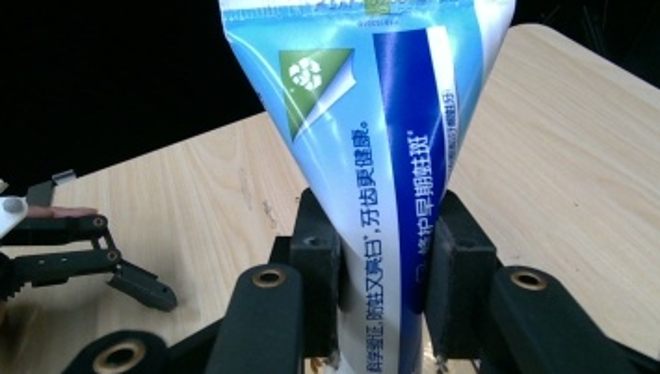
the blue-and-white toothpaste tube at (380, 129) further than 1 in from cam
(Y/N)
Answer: Y
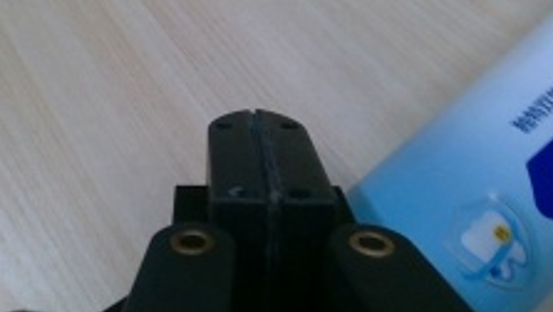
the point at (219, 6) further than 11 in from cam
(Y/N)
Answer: N
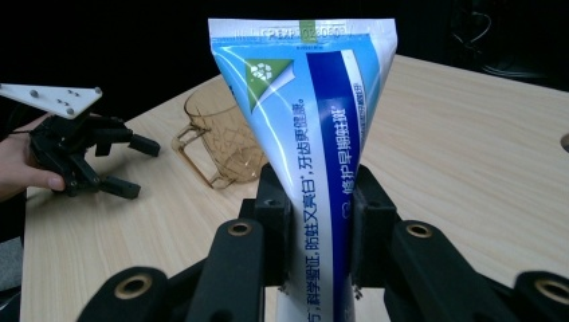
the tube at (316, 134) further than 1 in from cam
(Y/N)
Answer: Y
